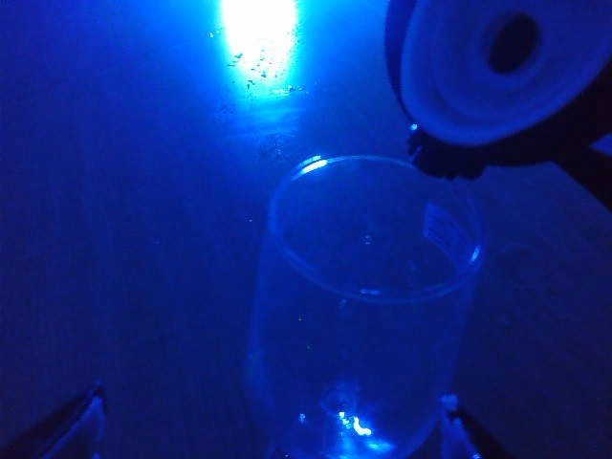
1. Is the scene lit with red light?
No, the light is blue.
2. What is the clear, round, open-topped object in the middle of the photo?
A clear cup or glass
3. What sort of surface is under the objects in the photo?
A dark, flat surface reflecting a bright light
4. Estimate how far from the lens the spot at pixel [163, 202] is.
roughly 0.432m
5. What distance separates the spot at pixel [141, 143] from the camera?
roughly 0.496m
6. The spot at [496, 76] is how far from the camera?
roughly 0.088m
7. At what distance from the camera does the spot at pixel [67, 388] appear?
roughly 0.300m
